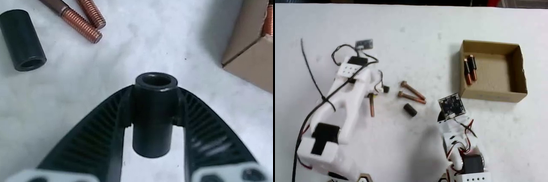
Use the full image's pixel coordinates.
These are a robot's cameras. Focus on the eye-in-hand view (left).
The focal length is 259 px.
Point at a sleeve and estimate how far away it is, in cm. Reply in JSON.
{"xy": [153, 117], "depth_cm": 11.4}
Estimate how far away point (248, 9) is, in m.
0.175
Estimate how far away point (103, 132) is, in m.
0.098
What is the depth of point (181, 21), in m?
0.187
